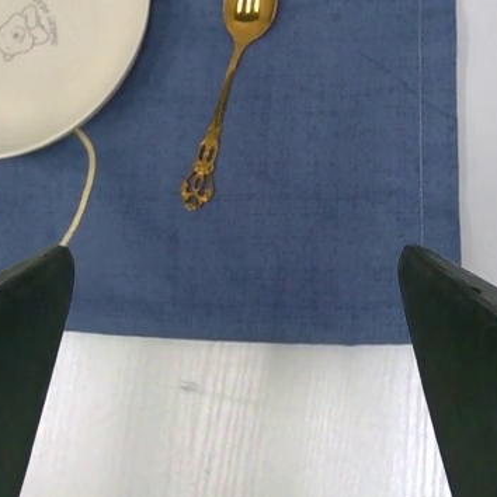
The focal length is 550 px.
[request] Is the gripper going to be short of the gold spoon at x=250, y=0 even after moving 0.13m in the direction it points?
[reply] yes
